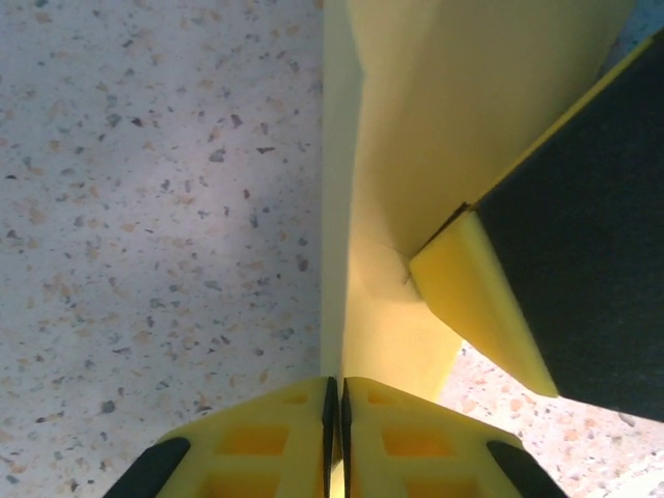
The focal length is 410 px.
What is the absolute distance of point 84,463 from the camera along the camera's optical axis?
0.345 feet

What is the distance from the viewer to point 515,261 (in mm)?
63

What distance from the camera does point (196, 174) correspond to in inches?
3.99

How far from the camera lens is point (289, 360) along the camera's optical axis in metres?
0.106

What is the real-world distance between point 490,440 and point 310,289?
56 millimetres

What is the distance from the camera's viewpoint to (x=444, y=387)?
0.109m

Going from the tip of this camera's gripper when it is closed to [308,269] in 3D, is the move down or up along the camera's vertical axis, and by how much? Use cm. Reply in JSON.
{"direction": "up", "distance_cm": 2.9}

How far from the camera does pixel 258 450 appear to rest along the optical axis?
6.9 cm

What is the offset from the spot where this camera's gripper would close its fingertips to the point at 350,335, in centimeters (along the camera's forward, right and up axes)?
(1.1, 0.3, 1.2)

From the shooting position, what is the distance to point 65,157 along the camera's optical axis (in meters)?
0.099

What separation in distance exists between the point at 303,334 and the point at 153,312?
0.128 ft

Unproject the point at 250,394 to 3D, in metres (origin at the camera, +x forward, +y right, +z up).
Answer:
(0.106, -0.022, -0.039)

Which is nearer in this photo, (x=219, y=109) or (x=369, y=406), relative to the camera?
(x=369, y=406)

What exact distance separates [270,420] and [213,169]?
0.062 meters

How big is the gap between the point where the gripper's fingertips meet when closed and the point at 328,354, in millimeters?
14

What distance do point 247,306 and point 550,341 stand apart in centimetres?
7.0

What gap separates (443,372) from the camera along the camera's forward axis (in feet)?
0.353

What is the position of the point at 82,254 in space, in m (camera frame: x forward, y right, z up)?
(0.101, -0.063, -0.002)

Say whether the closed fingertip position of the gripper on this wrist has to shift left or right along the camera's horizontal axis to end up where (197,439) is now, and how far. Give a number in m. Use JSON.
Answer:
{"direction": "left", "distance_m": 0.022}

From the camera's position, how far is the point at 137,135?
10.0cm

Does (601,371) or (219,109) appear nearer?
(601,371)

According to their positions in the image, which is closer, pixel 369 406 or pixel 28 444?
pixel 369 406

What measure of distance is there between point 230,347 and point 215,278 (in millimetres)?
18

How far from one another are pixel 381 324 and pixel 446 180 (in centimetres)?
4.1

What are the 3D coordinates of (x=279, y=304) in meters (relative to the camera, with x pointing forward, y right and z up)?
(0.105, -0.014, -0.015)
